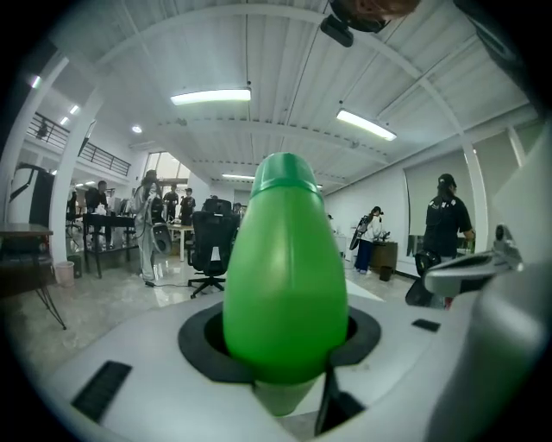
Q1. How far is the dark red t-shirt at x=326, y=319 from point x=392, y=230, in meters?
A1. No dark red t-shirt in view

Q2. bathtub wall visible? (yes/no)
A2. No

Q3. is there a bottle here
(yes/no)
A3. Yes

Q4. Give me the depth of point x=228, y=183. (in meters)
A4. About 4.98 m

